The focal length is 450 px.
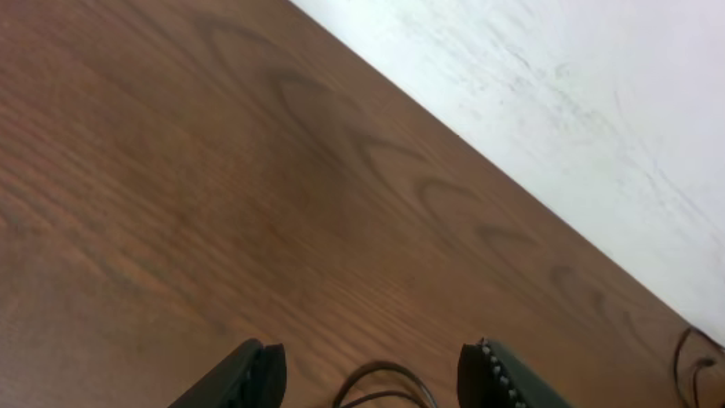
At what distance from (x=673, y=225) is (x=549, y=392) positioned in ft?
2.085

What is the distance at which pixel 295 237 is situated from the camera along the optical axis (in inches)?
16.94

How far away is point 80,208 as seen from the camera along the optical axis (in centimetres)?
34.8

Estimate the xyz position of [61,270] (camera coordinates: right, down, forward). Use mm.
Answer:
(-220, 49, 330)

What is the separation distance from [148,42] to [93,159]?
12.5cm

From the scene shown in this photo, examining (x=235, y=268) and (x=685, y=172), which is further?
(x=685, y=172)

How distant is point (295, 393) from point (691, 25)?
0.468 metres

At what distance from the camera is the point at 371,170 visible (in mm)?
499

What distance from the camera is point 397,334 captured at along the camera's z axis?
45.6 cm

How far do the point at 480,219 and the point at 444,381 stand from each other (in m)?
0.203

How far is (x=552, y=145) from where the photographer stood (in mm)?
544

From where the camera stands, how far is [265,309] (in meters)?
0.396

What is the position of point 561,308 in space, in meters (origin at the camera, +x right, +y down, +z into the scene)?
(0.269, 0.141, 0.595)

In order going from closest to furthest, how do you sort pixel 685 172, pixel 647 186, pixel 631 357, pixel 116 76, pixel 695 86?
pixel 116 76 < pixel 695 86 < pixel 685 172 < pixel 647 186 < pixel 631 357

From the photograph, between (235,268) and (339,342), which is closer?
(235,268)

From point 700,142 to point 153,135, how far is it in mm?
546

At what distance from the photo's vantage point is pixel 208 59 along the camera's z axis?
43.7cm

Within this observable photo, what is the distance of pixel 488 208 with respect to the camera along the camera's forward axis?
1.895 feet

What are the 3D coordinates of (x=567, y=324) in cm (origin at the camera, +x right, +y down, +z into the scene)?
(27.6, 16.3, 59.2)

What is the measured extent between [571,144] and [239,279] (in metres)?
0.409

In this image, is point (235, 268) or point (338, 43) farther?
point (338, 43)

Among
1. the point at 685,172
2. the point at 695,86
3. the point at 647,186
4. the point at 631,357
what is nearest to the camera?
the point at 695,86

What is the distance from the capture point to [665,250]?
622 millimetres
